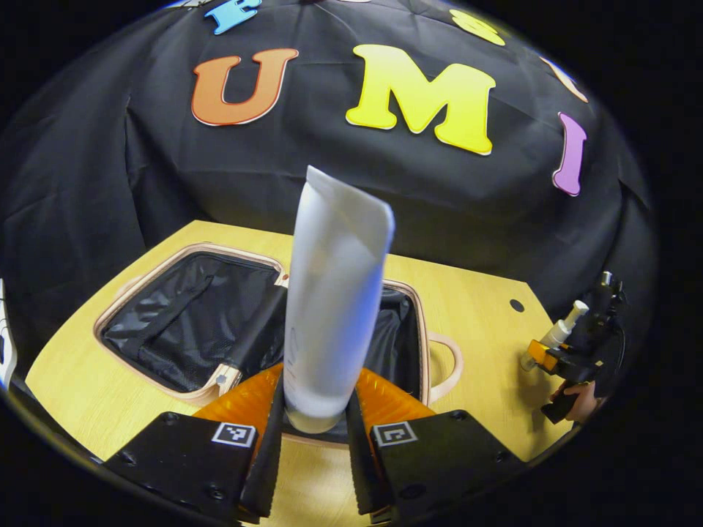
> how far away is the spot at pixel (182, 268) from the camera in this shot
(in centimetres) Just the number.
32.8
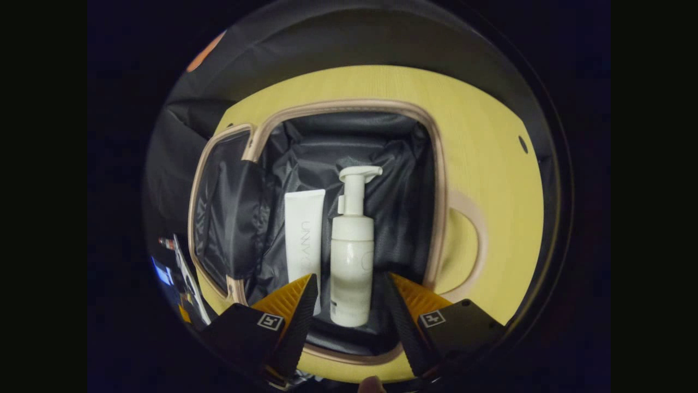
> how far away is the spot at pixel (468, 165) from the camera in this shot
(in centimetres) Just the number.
21.3
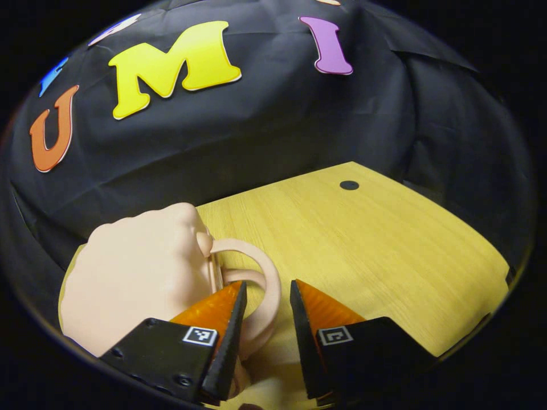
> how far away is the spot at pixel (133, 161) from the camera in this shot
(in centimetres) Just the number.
35.1
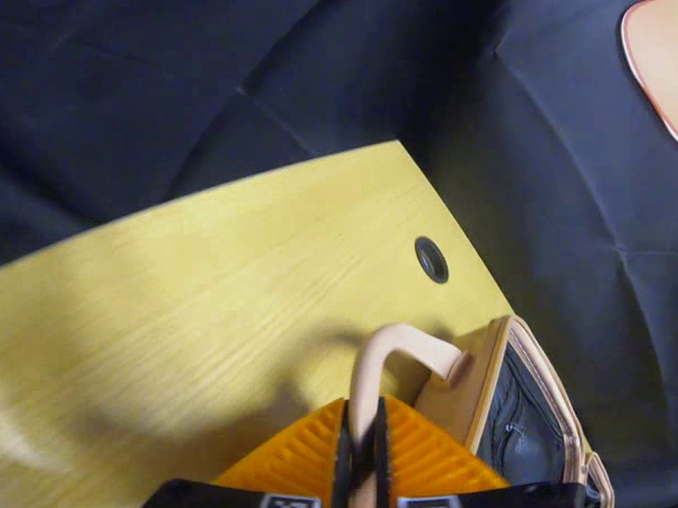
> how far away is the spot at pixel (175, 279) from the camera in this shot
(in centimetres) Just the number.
14.4
